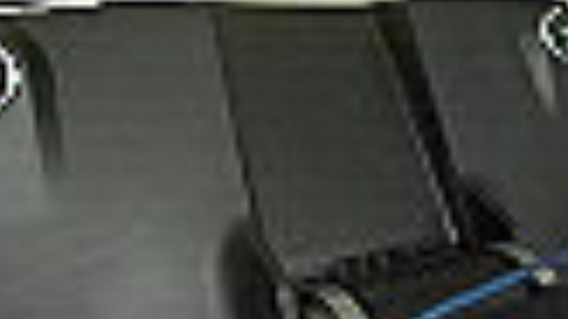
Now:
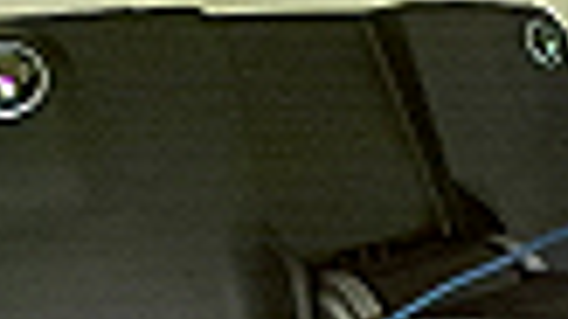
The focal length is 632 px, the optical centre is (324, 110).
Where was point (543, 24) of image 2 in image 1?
[558, 16]
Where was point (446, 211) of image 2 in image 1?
[453, 215]
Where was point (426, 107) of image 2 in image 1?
[430, 104]
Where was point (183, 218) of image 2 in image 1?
[165, 225]
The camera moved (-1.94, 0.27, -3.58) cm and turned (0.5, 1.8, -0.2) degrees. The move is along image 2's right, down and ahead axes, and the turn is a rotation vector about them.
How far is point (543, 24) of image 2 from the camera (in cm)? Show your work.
Same point in image 1: (558, 16)
Lens distortion: small
Without the rotation = (558, 16) rotated by (-0.5, -1.8, 0.2) degrees = (536, 23)
Parallax in x = 536 - 543 = -7 px, too small to triangulate
Depth: about 69.9 cm
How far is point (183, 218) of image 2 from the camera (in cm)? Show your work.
Same point in image 1: (165, 225)
Lens distortion: small
Without the rotation = (165, 225) rotated by (-0.5, -1.8, 0.2) degrees = (143, 231)
Parallax in x = 143 - 183 = -40 px
Pixels from centre = 143 - 324 = -181 px
Depth = (focal length * move right - pixels from centre * move ahead) / parallax = (632 * (-1.94) - (-181) * (-3.58)) / (-40) = (-1226.08 - 647.98) / (-40) = -1874.06 / (-40) = 46.9 cm
